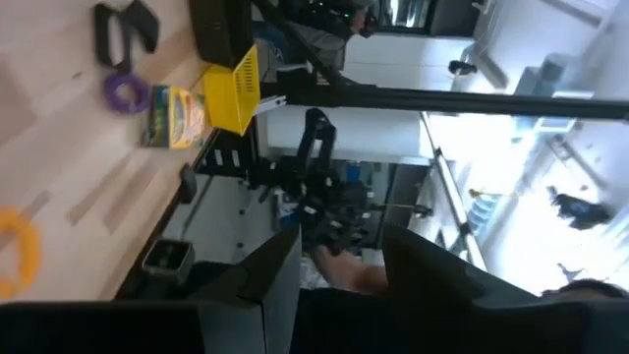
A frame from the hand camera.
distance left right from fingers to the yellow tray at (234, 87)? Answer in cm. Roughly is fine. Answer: From here, 14 centimetres left.
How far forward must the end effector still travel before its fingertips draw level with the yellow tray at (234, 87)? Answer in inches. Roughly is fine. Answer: 16 inches ahead.
